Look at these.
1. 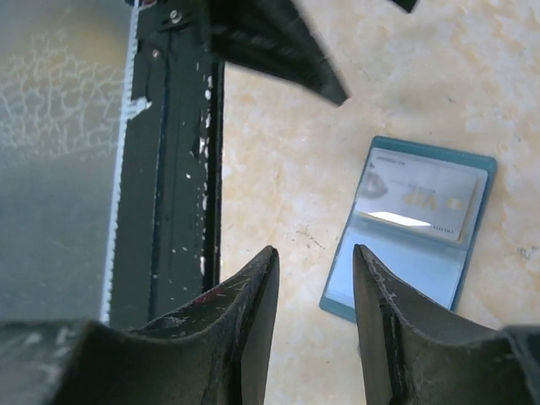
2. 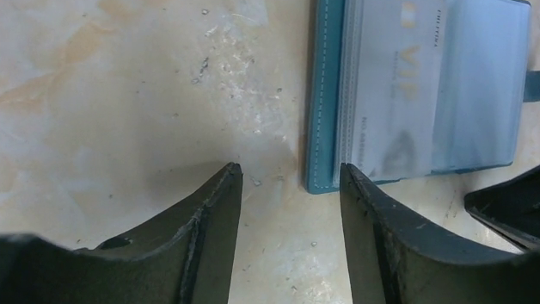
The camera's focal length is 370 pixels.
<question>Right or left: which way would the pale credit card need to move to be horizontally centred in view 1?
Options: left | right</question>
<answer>left</answer>
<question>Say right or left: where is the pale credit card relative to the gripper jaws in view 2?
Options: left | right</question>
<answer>right</answer>
